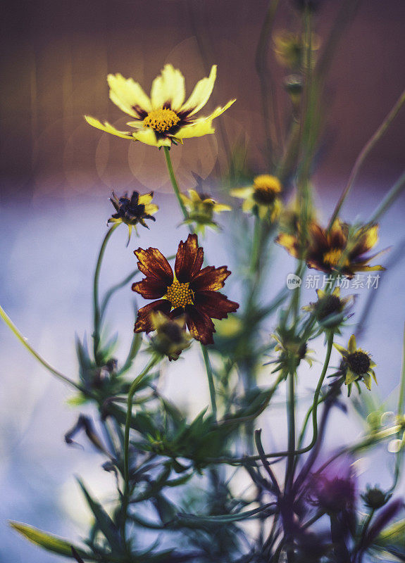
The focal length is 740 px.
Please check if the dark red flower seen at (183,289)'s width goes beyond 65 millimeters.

No.

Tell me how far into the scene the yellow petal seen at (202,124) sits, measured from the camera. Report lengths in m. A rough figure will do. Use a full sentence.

The estimated depth of the yellow petal seen at (202,124) from the camera is 0.22 meters.

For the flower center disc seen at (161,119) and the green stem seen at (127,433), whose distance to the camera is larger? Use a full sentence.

Of the flower center disc seen at (161,119) and the green stem seen at (127,433), the one farther from the camera is the flower center disc.

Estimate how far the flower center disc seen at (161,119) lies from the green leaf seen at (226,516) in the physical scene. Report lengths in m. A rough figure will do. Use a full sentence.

distance from the green leaf seen at (226,516) to the flower center disc seen at (161,119) is roughly 0.13 meters

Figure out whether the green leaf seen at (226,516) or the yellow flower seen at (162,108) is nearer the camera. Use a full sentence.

For the yellow flower seen at (162,108) versus the green leaf seen at (226,516), closer to the camera is the green leaf.

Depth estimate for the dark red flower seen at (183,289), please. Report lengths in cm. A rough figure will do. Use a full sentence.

The dark red flower seen at (183,289) is at a depth of 22 centimeters.

